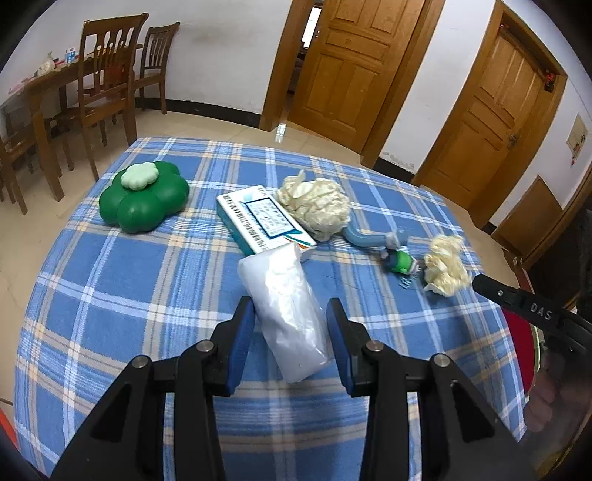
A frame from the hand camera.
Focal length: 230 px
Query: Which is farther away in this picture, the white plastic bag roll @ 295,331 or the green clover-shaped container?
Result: the green clover-shaped container
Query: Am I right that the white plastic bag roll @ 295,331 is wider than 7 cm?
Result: no
